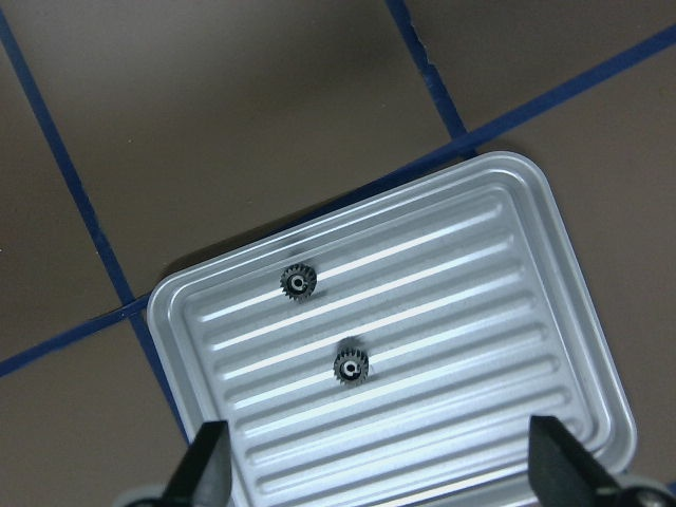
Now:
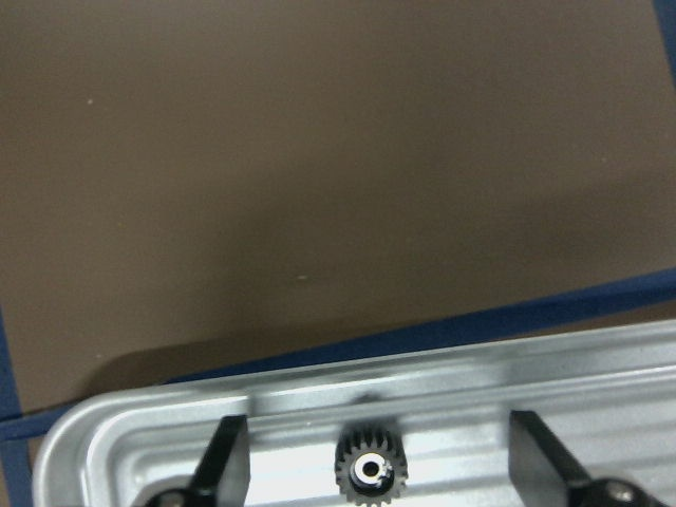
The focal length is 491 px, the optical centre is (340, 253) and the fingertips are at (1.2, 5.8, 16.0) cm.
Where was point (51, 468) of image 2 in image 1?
[154, 315]
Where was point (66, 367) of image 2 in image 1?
[150, 270]
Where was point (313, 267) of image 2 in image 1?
[253, 195]
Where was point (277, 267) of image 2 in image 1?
[237, 199]
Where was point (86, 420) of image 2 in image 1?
[165, 289]
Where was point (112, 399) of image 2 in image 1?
[175, 276]
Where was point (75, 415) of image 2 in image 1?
[160, 287]
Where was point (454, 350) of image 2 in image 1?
[328, 214]
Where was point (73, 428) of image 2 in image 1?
[160, 294]
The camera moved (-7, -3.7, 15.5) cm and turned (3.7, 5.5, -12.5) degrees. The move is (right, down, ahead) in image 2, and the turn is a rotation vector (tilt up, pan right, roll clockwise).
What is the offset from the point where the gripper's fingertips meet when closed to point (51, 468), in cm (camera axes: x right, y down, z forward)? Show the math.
Same point in image 1: (154, 315)
Lens distortion: small
Without the rotation = (154, 315) rotated by (-3.7, -5.5, 12.5) degrees = (83, 301)
Shift in y = 301 − 468 = -167 px
Pixels from centre = 301 − 253 = 48 px
Depth = (focal length × move down − pixels from centre × move ahead) ÷ shift = (491 × (-3.7) − 48 × 15.5) ÷ (-167) = (-1816.7 − 744) ÷ (-167) = -2560.7 ÷ (-167) = 15.3 cm
Right of the camera = (x − centre x) × depth ÷ focal length = (51 − 340) × 15.3 ÷ 491 = -9.0 cm
Down from the camera = (y − centre y) × depth ÷ focal length = (468 − 253) × 15.3 ÷ 491 = 6.7 cm
Offset = (right, down, depth) − fingertips = (-9.0, 6.7, 15.3) − (1.2, 5.8, 16.0) = (-10.2, 0.9, -0.7) cm
Between the fingers? no
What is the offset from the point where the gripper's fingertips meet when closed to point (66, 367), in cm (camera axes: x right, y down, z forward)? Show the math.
Same point in image 1: (150, 270)
Lens distortion: small
Without the rotation = (150, 270) rotated by (-3.7, -5.5, 12.5) degrees = (91, 254)
Shift in y = 254 − 367 = -113 px
Pixels from centre = 254 − 253 = 1 px
Depth = (focal length × move down − pixels from centre × move ahead) ÷ shift = (491 × (-3.7) − 1 × 15.5) ÷ (-113) = (-1816.7 − 15.5) ÷ (-113) = -1832.2 ÷ (-113) = 16.2 cm
Right of the camera = (x − centre x) × depth ÷ focal length = (66 − 340) × 16.2 ÷ 491 = -9.0 cm
Down from the camera = (y − centre y) × depth ÷ focal length = (367 − 253) × 16.2 ÷ 491 = 3.8 cm
Offset = (right, down, depth) − fingertips = (-9.0, 3.8, 16.2) − (1.2, 5.8, 16.0) = (-10.2, -2.0, 0.2) cm
Between the fingers? no
